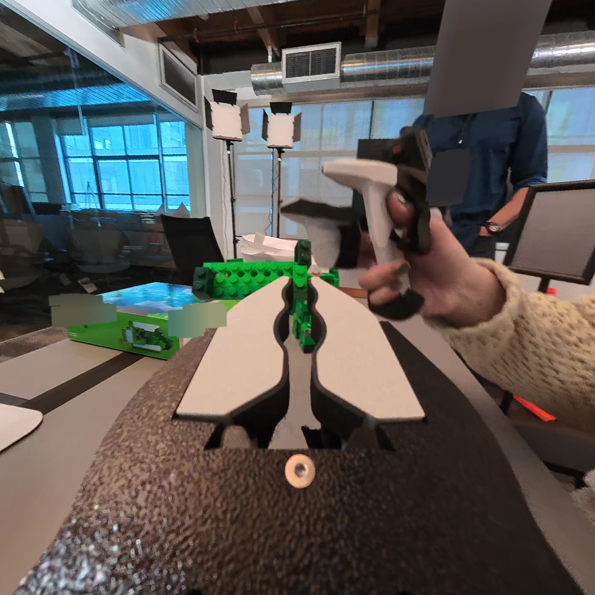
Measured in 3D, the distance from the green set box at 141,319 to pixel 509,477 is 48.2 cm.
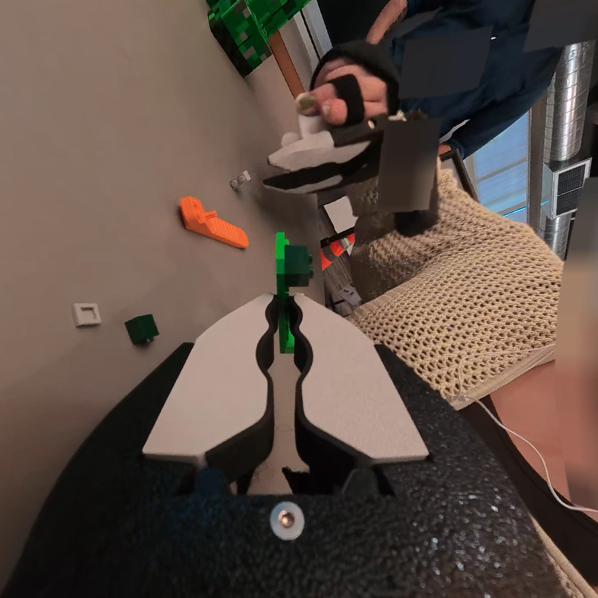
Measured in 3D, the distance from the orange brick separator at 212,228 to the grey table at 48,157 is 9.1 cm.
